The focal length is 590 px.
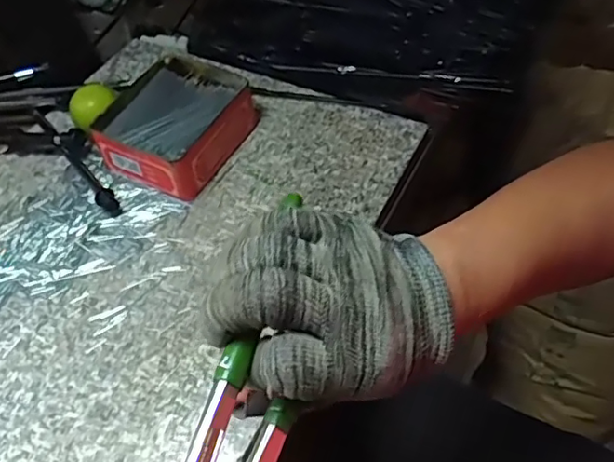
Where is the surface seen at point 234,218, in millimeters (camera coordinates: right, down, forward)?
(-61, -11, 502)

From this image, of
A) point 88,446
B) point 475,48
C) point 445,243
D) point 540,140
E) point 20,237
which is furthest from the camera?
point 540,140

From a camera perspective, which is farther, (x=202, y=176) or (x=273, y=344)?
(x=202, y=176)

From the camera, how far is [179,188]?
50.7 cm

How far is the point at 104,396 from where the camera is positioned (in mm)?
406

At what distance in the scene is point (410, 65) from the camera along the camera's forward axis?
0.588 m

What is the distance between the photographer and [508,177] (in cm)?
84.3

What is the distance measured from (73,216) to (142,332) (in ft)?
0.443

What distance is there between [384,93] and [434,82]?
0.050 m

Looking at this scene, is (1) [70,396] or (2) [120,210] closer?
(1) [70,396]

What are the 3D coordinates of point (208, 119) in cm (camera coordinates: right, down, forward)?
(-8.9, -10.1, 53.9)

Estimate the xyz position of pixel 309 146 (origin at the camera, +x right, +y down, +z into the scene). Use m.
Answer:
(0.002, -0.079, 0.552)

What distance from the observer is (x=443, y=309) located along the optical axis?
0.911ft

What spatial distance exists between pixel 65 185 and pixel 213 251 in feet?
0.536

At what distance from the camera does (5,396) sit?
16.15 inches

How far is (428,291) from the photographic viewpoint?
27.7 centimetres

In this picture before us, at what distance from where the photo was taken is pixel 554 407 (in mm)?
1061

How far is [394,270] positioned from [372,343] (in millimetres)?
43

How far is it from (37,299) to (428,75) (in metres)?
0.411

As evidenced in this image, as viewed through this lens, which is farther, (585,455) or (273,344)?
(585,455)

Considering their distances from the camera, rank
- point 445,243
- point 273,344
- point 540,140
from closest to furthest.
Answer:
point 273,344, point 445,243, point 540,140

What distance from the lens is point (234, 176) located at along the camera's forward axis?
1.748 feet

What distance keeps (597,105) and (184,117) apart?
485 mm
